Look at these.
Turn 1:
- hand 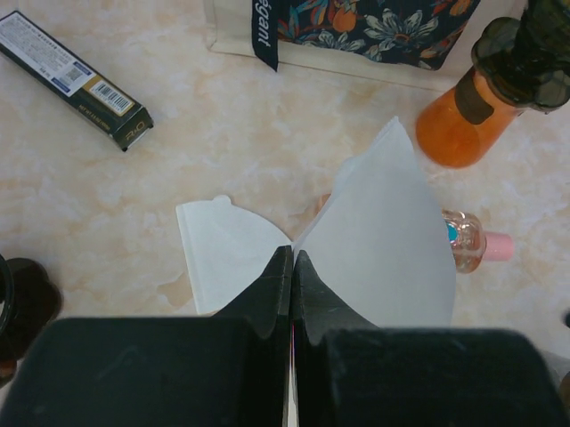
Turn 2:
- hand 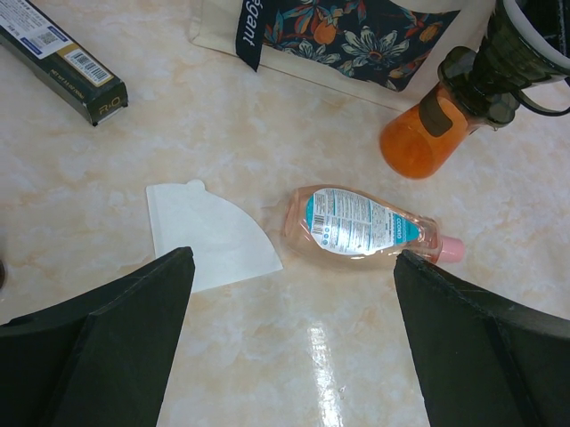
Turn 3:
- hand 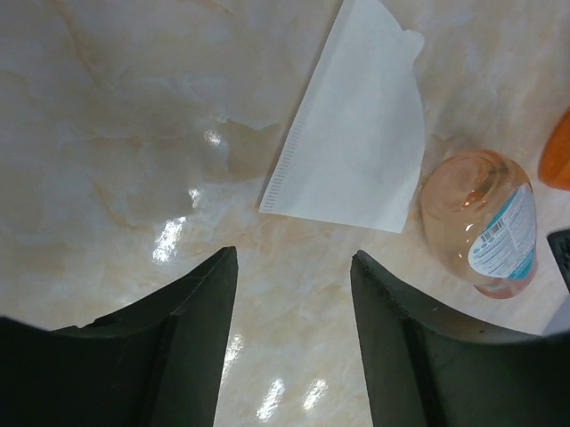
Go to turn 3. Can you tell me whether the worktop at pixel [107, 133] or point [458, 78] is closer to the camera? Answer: It looks like the worktop at pixel [107, 133] is nearer.
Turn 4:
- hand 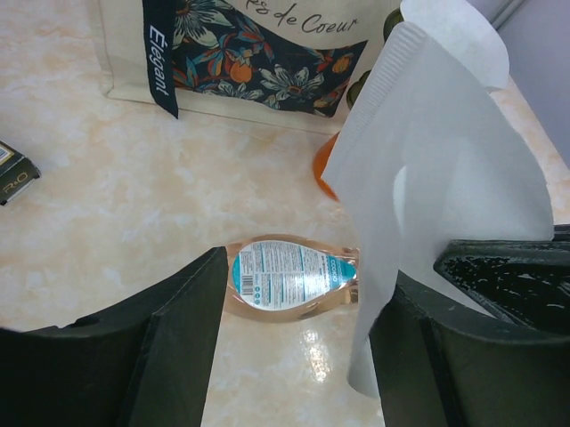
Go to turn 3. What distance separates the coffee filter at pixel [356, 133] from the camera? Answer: That's 19.4 centimeters.
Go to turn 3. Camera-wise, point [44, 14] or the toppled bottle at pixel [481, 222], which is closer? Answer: That's point [44, 14].
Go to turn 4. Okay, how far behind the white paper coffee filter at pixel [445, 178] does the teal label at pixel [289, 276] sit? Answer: The gap is 22.1 centimeters.
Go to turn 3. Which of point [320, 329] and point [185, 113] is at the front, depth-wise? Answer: Point [185, 113] is closer.
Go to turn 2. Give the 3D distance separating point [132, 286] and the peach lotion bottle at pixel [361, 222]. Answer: 27.4 centimeters
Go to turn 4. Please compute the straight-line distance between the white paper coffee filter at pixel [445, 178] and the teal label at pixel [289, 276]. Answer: Around 23.8 centimeters.
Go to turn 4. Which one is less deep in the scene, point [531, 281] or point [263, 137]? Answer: Closer: point [531, 281]
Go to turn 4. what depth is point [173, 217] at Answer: About 38.0 centimeters.
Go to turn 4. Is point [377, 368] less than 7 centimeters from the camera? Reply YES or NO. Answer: NO
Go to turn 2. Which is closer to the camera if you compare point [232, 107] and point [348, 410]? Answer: Looks like point [348, 410].
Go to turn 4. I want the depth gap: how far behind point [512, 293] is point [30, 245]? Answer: Just about 21.8 centimeters.
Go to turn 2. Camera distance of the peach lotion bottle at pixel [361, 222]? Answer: Approximately 34.7 centimeters.
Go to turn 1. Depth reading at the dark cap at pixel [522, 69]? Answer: Roughly 28.6 centimeters.
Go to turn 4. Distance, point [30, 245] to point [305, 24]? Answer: ~32.9 centimeters
